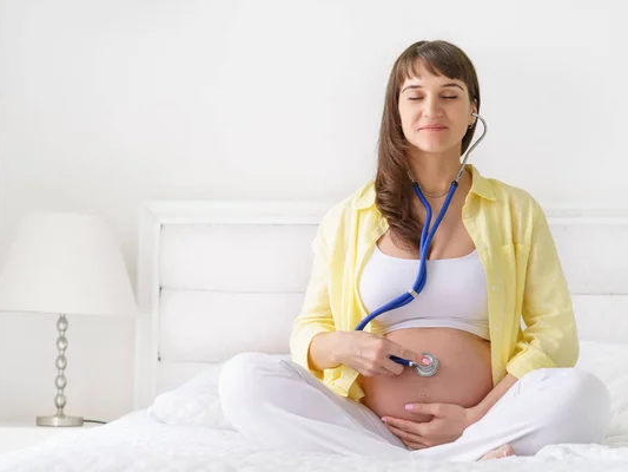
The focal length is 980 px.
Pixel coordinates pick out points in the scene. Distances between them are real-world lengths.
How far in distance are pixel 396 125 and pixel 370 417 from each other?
57 cm

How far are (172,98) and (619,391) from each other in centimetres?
158

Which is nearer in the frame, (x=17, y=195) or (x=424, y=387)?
(x=424, y=387)

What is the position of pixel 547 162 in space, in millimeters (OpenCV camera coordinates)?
(677, -214, 2839)

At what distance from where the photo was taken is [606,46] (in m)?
2.85

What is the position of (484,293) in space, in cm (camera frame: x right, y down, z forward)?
(31, 10, 180)

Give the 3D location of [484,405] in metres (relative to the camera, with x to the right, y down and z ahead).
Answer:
(0.30, 0.30, 1.71)

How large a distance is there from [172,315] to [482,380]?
1.28m

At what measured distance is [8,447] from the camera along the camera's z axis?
2602mm

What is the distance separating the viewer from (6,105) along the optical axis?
3.05 meters

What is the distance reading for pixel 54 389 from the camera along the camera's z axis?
9.81 ft

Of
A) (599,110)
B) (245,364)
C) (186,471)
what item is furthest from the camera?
(599,110)

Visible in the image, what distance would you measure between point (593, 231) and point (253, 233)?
958mm

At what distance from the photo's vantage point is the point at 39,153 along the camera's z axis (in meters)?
3.03

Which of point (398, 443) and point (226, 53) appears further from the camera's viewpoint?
point (226, 53)

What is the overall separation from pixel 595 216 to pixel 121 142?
1.42m

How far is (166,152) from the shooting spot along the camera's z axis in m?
2.98

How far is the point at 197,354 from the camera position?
2823mm

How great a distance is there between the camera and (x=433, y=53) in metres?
1.86

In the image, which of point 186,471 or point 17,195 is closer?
point 186,471

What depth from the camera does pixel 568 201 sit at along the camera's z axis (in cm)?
282

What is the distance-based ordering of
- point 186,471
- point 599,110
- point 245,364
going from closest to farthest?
point 186,471
point 245,364
point 599,110

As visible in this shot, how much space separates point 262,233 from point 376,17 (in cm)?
73
